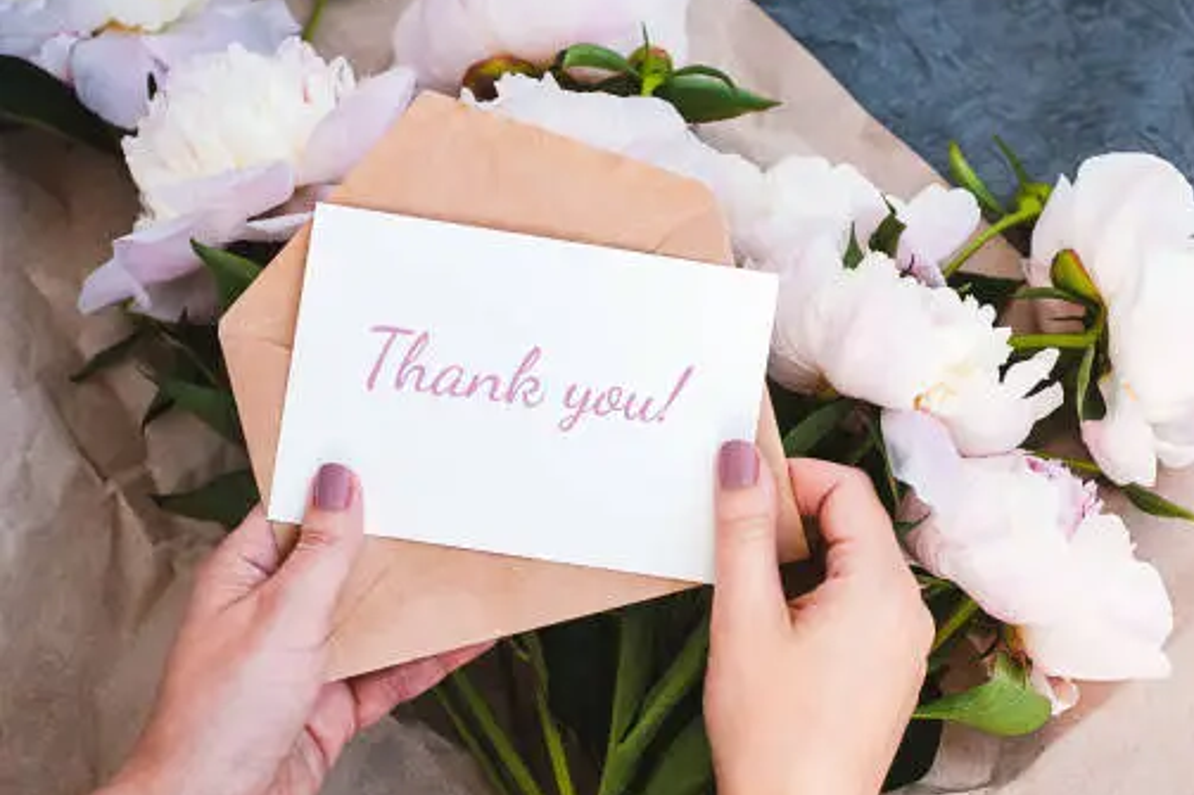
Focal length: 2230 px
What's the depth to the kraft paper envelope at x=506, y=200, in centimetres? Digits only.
71.5
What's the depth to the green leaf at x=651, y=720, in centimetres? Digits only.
75.4
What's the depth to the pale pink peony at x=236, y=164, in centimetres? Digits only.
74.9
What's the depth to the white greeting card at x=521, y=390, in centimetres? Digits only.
72.1
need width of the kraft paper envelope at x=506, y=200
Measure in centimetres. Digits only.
17.4
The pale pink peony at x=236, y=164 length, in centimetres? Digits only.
12.1
